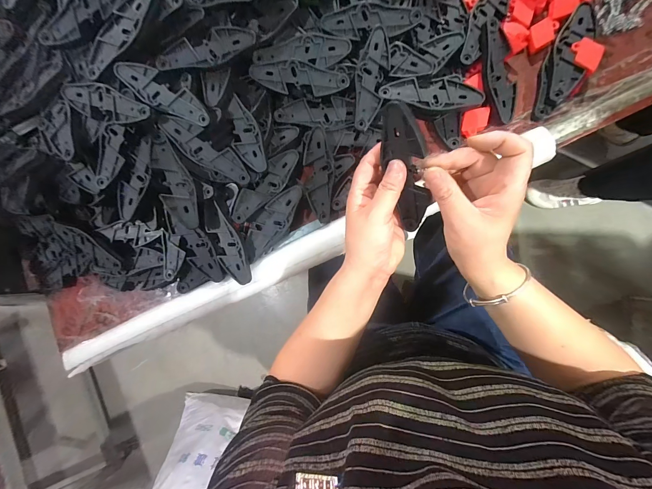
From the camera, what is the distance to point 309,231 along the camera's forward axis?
39.1cm

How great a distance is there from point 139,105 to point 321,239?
0.912 ft

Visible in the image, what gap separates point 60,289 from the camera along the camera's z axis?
17.26 inches

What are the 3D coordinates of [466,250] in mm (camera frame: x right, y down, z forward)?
(129, 6, 251)

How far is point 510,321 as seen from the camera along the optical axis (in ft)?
0.923

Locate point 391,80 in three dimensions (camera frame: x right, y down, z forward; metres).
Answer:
(0.086, -0.216, 0.360)

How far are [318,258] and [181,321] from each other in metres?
0.222

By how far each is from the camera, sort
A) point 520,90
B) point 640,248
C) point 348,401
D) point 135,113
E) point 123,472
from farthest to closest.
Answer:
point 123,472 > point 640,248 > point 520,90 > point 135,113 > point 348,401

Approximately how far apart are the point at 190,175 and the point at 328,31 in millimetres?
262

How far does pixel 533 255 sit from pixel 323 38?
1052 millimetres

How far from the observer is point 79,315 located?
434 mm

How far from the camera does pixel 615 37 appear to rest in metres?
0.346

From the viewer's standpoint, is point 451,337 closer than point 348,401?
No

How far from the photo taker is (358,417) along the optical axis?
213 mm

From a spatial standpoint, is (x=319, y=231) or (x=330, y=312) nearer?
(x=330, y=312)

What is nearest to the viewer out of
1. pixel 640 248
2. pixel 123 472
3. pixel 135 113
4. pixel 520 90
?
pixel 135 113

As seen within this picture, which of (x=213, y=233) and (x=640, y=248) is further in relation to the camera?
(x=640, y=248)

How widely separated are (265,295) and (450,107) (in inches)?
39.16

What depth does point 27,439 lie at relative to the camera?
121.6cm

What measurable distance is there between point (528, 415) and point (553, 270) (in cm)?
104.9

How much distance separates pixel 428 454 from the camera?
0.209 metres

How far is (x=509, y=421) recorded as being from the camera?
20.6 cm

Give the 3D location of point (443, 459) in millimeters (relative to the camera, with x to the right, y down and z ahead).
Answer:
(88, 161, 206)
